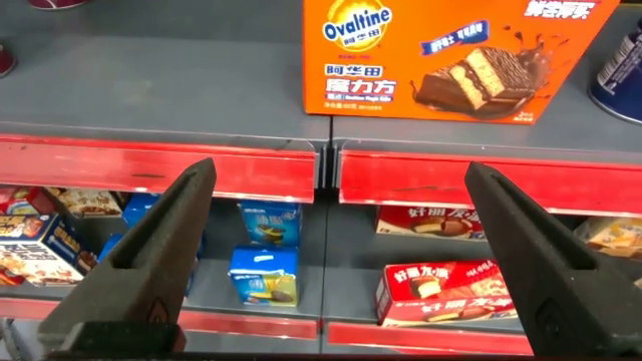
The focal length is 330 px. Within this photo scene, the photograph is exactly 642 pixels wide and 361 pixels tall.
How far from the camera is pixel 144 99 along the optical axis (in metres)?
0.27

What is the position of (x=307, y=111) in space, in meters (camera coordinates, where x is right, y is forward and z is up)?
(-0.009, 0.249, 0.051)

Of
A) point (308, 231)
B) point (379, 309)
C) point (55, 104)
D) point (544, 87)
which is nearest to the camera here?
point (544, 87)

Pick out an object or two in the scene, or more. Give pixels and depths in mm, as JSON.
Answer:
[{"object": "orange cardboard wafer box", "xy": [441, 60], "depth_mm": 211}]

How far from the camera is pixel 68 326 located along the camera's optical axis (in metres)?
0.06

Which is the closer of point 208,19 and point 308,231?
point 208,19

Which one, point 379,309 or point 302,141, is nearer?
point 302,141

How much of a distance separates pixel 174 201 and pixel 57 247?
0.53m

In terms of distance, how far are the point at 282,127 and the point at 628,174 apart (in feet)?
0.81

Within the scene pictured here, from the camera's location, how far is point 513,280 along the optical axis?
0.09 m

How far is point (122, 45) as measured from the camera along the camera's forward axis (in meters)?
0.32

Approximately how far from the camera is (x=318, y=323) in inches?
21.70

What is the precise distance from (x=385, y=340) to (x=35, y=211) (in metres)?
0.64

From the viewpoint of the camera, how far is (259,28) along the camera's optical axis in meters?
0.34

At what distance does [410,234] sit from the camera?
2.096 feet

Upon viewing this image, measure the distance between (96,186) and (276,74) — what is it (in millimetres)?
171

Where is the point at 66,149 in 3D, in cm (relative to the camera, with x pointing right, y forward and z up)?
(-18.9, 24.3, 2.2)

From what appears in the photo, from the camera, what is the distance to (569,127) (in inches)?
9.65
